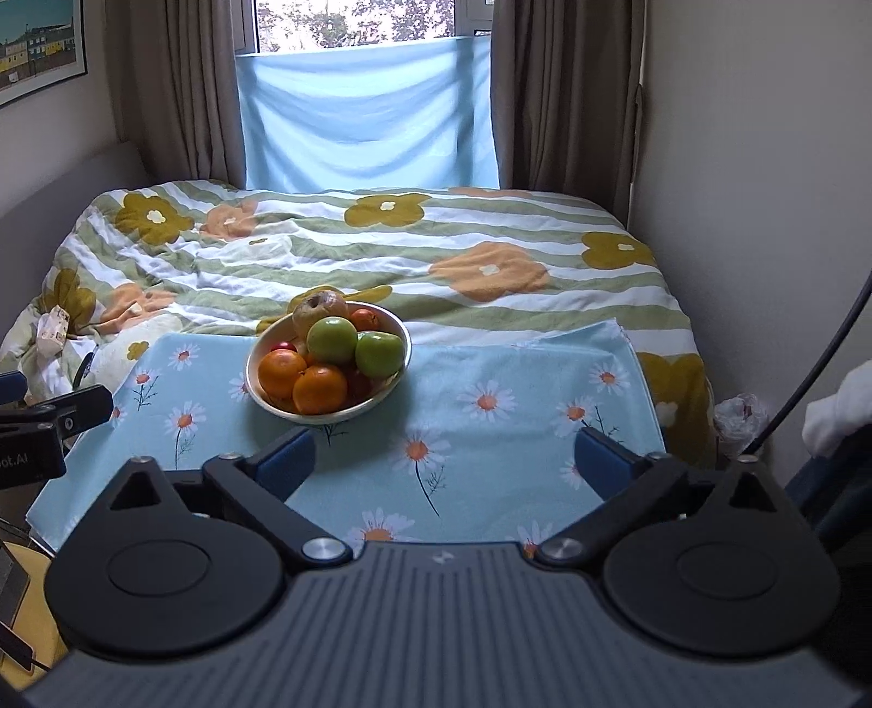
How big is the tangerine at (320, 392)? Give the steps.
Actual span: about 5.0 cm
Opposite edges: (320, 364), (320, 414)
Apparent span = 414 - 364 = 50 px
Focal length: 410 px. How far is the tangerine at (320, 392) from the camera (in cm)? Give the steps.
Depth = focal length * actual span / apparent span = 410 * 5.0 / 50 = 41.0 cm
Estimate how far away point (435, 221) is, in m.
1.172
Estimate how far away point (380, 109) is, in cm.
147.3
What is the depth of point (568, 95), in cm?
125.9
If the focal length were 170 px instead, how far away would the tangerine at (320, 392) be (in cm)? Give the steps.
Depth = focal length * actual span / apparent span = 170 * 5.0 / 50 = 17.0 cm
